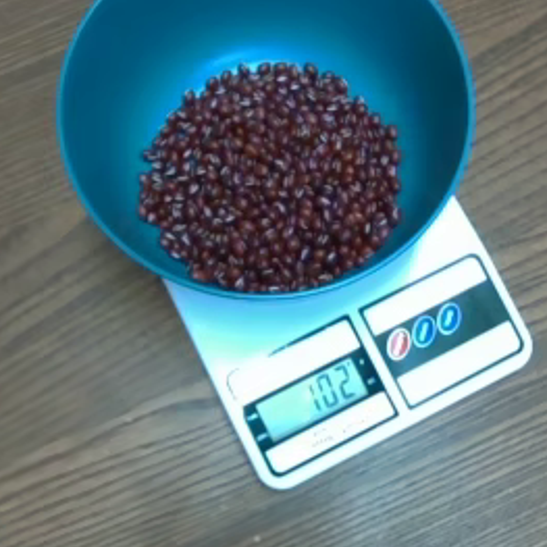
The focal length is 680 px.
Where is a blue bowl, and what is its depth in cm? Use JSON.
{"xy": [192, 17], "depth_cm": 31.8}
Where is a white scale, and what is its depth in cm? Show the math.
Location: (335, 365)
Edge pixels: (218, 390), (490, 259)
Span in pixels = √((490 − 218)² + (390 − 259)²) = 302 px
True span ≈ 15.2 cm
Depth = focal length × true span / span in pixels = 680 × 15.2 / 302 = 34.2 cm
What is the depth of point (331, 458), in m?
0.328
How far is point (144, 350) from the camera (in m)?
0.353
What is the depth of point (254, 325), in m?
0.335
